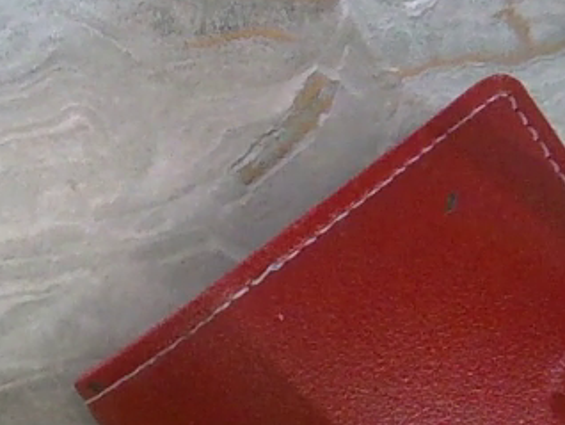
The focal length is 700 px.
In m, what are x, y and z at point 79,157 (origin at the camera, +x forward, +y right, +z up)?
(0.100, -0.029, 0.008)

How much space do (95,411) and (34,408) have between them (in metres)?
0.010

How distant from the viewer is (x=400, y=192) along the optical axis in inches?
4.04

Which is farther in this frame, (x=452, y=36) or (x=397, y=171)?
(x=452, y=36)

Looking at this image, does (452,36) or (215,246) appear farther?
(452,36)

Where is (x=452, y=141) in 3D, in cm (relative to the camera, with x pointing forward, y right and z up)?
(10.7, 2.5, 1.0)

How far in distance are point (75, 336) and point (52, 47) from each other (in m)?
0.042

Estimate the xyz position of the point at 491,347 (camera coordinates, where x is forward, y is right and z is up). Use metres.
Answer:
(0.101, 0.030, -0.020)

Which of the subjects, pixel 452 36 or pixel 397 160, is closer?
pixel 397 160

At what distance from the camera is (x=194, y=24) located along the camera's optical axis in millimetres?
112

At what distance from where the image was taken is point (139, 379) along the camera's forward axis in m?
0.088

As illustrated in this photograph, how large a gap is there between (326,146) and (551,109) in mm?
48

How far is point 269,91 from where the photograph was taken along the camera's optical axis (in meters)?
0.114

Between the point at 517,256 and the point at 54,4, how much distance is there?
7.8 cm

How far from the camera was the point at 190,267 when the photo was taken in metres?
0.103

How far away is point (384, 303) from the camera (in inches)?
3.87

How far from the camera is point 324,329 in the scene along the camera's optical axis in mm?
95

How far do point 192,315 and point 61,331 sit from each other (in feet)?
0.063

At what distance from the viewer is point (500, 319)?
10.3 cm

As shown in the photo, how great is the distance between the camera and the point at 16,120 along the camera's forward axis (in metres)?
0.098

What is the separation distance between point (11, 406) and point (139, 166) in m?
0.039
